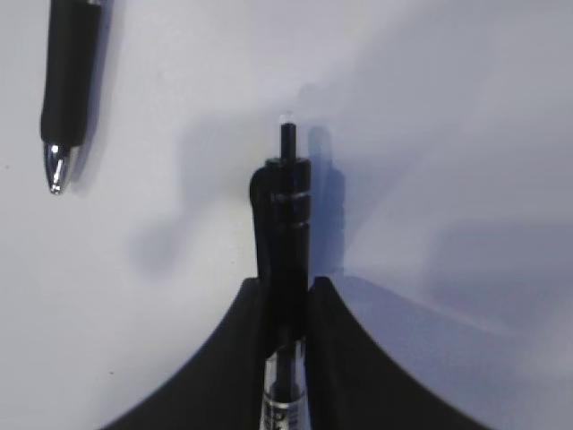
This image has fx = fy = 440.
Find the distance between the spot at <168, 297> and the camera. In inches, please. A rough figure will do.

The depth is 6 in.

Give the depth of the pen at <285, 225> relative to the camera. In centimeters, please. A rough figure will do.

10 cm or so.

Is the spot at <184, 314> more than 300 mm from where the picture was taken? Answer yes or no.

no

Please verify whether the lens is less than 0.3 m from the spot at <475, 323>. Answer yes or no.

yes

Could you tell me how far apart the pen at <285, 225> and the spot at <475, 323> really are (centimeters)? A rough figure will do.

roughly 7 cm

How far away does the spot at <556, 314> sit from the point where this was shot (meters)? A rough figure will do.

It's 0.13 m away.

